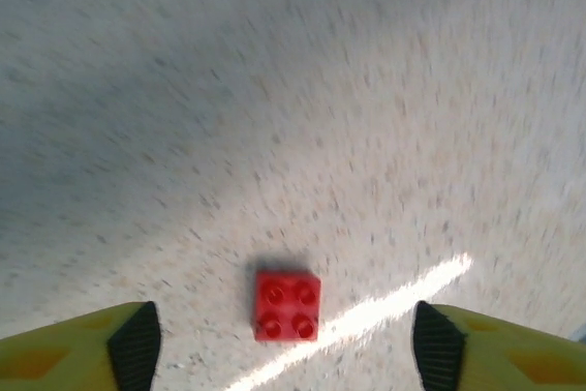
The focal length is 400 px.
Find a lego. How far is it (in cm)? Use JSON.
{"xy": [287, 306], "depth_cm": 19.9}
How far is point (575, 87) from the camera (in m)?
0.250
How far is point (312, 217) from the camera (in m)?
0.222
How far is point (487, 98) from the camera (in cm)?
24.1
